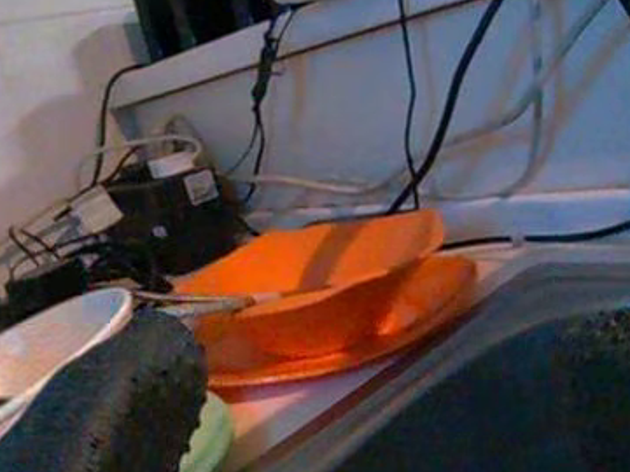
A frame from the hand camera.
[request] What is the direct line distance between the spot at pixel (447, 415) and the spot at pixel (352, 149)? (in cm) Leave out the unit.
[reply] 33.7
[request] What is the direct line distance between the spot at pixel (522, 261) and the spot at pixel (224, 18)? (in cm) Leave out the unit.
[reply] 51.5
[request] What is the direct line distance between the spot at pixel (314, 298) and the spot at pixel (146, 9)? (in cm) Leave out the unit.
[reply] 64.4
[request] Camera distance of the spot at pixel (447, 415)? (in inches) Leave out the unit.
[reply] 15.6
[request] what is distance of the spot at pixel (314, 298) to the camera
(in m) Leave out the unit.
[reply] 0.401
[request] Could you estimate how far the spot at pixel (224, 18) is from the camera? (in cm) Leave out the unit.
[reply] 86.8
